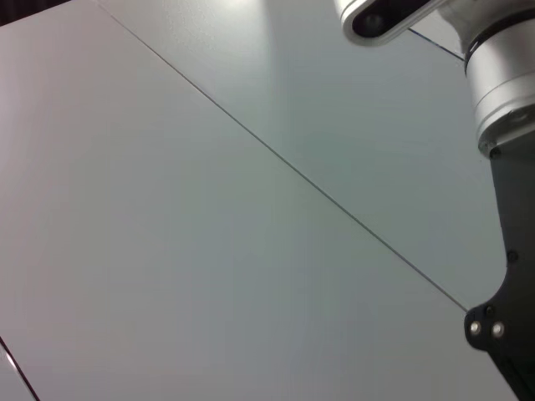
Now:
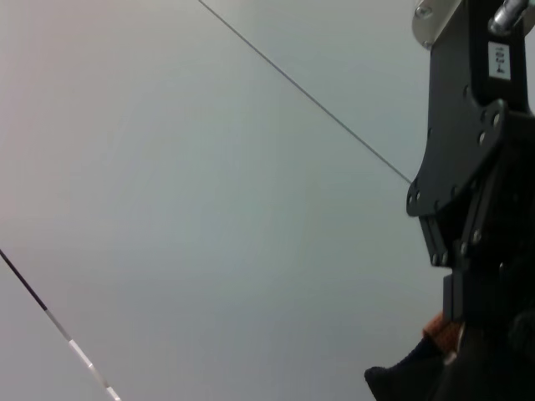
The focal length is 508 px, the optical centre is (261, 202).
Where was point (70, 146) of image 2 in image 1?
[104, 270]
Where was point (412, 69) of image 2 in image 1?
[455, 191]
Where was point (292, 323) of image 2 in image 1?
out of view
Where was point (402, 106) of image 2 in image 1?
[448, 229]
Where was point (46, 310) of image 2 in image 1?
out of view
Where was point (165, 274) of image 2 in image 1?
out of view
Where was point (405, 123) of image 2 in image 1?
[454, 246]
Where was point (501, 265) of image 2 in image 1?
out of view
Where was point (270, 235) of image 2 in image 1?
[313, 371]
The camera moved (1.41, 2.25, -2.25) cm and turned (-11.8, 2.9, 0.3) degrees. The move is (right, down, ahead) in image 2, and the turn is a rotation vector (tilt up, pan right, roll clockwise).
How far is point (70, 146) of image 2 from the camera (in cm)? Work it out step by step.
In image 1: (104, 270)
Lens distortion: small
Without the rotation = (104, 270) rotated by (11.8, -2.9, -0.3) degrees = (76, 166)
Disparity in y = 166 − 146 = 20 px
Pixels from centre = 166 − 202 = -36 px
Depth = (focal length × move down − pixels from centre × move ahead) / disparity = (508 × 2.25 − (-36) × (-2.25)) / 20 = (1143 − 81) / 20 = 1062 / 20 = 53.1 cm
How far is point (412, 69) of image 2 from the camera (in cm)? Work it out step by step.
In image 1: (455, 191)
Lens distortion: small
Without the rotation = (455, 191) rotated by (11.8, -2.9, -0.3) degrees = (430, 85)
Disparity in x = 430 − 412 = 18 px
Pixels from centre = 430 − 261 = 169 px
Depth = (focal length × move right − pixels from centre × move ahead) / disparity = (508 × 1.41 − 169 × (-2.25)) / 18 = (716.28 − (-380.25)) / 18 = 1096.53 / 18 = 60.9 cm
